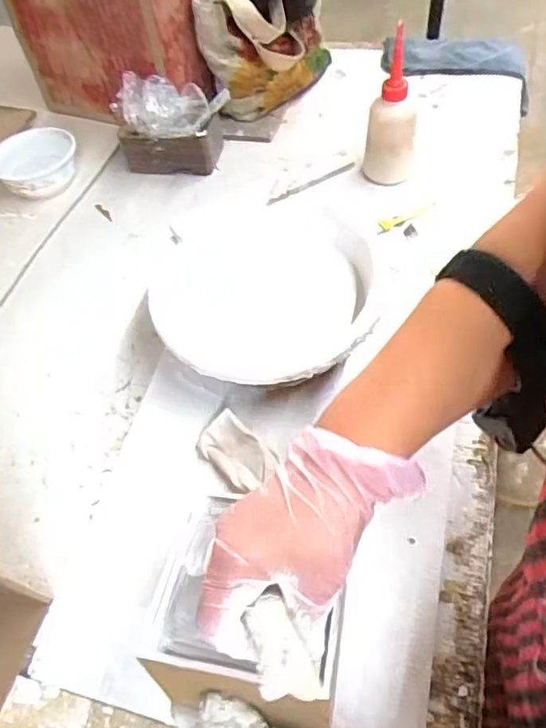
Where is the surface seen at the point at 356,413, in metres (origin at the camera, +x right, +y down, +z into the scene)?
(0.042, 0.025, 0.282)

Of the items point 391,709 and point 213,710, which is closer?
point 213,710

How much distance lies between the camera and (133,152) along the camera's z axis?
744mm

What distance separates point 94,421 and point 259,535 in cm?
32.9

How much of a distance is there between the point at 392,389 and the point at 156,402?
326 millimetres

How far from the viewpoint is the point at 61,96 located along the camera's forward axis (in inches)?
32.29

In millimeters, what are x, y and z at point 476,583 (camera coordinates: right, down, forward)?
(162, 174, 442)

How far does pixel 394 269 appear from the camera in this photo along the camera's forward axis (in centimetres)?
62.9

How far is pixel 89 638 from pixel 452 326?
1.215 feet

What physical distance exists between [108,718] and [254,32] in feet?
2.46

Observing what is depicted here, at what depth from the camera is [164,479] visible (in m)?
0.51

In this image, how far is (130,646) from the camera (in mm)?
430

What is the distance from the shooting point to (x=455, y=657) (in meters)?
0.42

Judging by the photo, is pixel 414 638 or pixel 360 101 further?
pixel 360 101

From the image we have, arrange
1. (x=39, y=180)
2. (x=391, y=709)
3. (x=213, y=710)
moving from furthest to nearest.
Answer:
(x=39, y=180) → (x=391, y=709) → (x=213, y=710)

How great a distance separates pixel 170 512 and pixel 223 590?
23.0cm

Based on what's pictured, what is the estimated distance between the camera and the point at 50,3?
0.72 meters

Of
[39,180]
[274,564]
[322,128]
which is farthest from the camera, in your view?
[322,128]

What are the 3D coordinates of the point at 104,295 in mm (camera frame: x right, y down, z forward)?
(-195, -79, 647)

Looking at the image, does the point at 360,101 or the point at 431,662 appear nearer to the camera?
the point at 431,662

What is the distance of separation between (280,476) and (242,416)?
0.24 m

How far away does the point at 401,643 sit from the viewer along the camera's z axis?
41.9 cm

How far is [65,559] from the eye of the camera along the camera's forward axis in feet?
1.60
